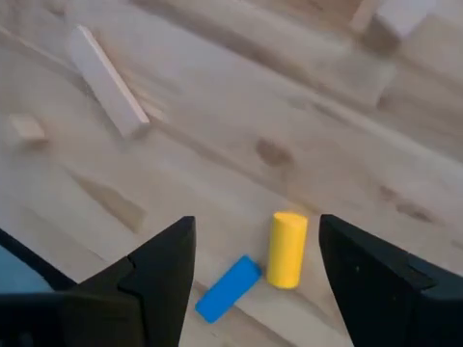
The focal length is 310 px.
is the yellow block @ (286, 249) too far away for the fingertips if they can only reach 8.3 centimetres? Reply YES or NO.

YES

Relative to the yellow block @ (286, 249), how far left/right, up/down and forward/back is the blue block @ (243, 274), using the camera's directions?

3.6 centimetres to the left, 3.0 centimetres down and 2.5 centimetres forward

